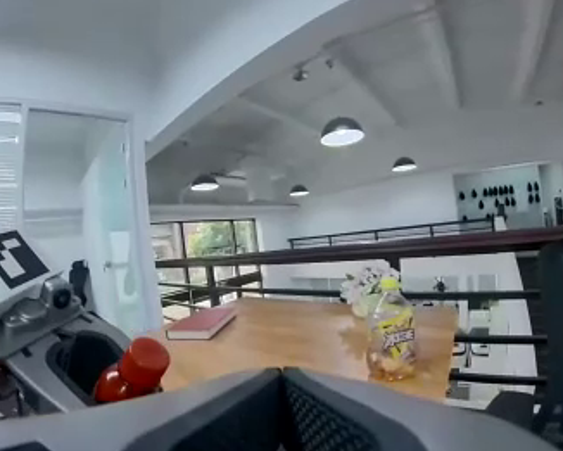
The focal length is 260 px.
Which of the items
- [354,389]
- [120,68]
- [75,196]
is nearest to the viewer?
[354,389]

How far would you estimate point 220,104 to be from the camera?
6.534 feet

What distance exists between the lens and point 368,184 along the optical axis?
6.446 metres

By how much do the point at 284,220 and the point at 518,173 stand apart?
6.155m

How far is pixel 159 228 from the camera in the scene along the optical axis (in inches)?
220.09

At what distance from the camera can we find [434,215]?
18.523 ft

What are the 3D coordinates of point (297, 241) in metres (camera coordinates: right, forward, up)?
(0.477, 7.564, -0.450)

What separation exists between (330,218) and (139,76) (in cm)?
565.7

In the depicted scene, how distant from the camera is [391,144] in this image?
223.60 inches

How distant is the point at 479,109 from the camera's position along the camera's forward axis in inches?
172.29

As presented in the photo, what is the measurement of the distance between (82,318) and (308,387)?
0.230 metres

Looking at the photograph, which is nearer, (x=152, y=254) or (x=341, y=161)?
(x=152, y=254)

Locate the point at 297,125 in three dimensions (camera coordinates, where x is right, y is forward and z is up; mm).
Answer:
(316, 4999, 1976)

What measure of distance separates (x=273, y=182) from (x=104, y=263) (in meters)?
4.454

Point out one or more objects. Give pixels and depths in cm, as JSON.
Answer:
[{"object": "red cap", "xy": [139, 365], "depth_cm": 14.2}]

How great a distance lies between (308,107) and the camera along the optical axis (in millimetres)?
4616

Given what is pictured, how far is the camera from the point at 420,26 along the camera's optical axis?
8.921 ft

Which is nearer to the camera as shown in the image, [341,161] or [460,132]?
[460,132]
